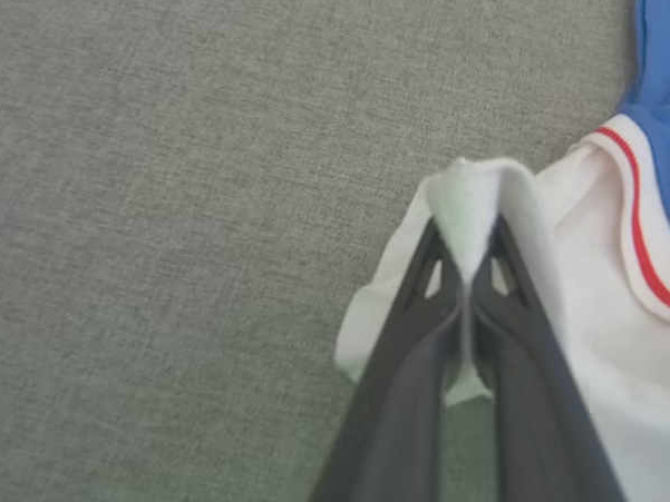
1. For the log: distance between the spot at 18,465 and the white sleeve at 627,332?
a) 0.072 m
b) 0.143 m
b
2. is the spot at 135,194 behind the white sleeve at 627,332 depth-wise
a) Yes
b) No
a
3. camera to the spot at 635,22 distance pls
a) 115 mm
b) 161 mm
b
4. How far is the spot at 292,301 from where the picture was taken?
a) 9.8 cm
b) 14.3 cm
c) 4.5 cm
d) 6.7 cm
b
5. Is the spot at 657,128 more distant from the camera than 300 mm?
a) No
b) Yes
a
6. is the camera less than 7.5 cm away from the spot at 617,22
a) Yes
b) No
b
